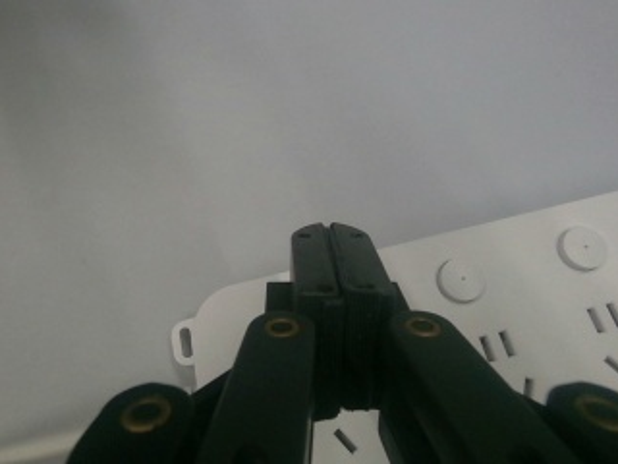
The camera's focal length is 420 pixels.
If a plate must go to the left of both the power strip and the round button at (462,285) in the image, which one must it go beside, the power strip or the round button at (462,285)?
the round button
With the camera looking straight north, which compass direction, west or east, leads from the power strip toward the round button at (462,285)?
west
